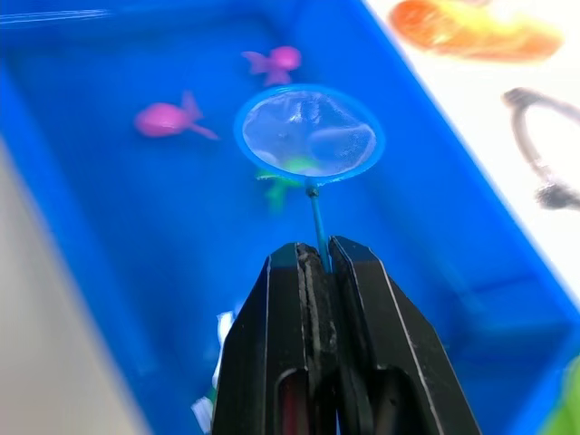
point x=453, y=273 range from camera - 0.214 m
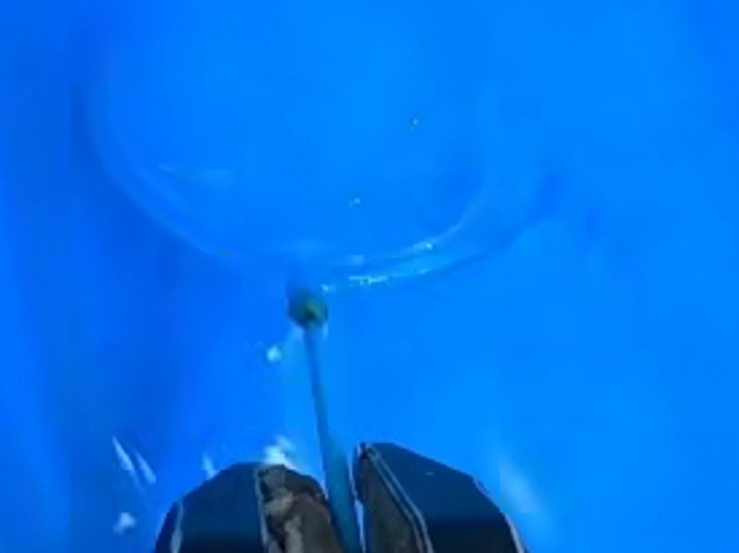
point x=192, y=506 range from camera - 0.078 m
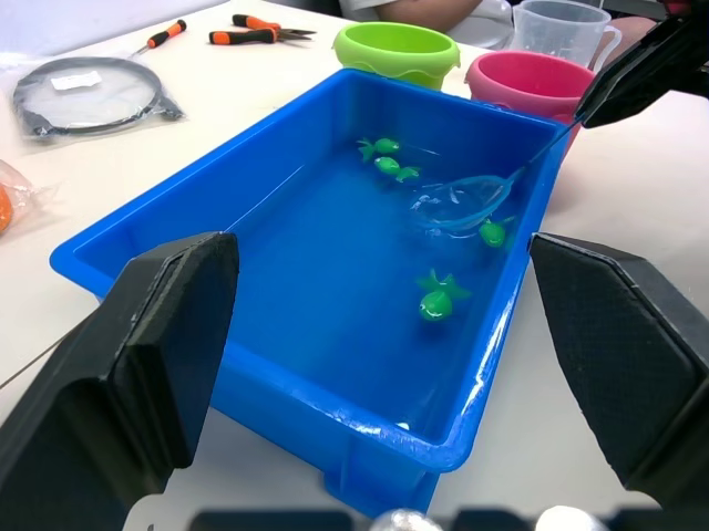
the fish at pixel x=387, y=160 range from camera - 0.362 m
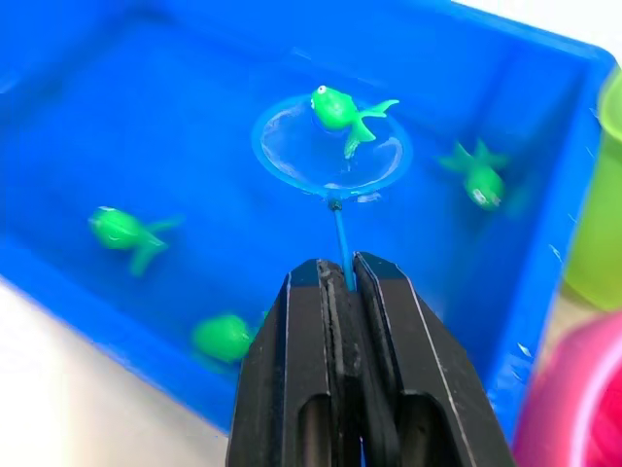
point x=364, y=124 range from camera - 0.189 m
